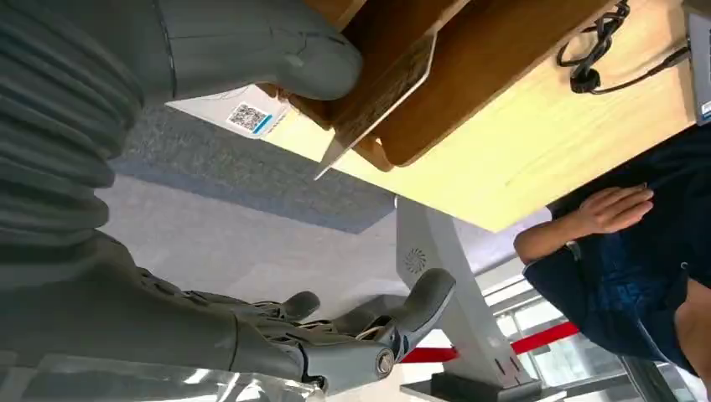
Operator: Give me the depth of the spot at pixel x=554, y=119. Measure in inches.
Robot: roughly 15.4 inches
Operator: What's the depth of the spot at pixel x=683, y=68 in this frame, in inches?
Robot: roughly 14.6 inches
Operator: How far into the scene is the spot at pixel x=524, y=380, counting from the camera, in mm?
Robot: roughly 1075 millimeters
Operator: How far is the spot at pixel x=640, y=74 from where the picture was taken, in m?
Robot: roughly 0.363 meters
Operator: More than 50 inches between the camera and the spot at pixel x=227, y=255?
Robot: yes
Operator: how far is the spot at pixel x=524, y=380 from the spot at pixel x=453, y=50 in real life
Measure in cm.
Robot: roughly 118.5 centimeters
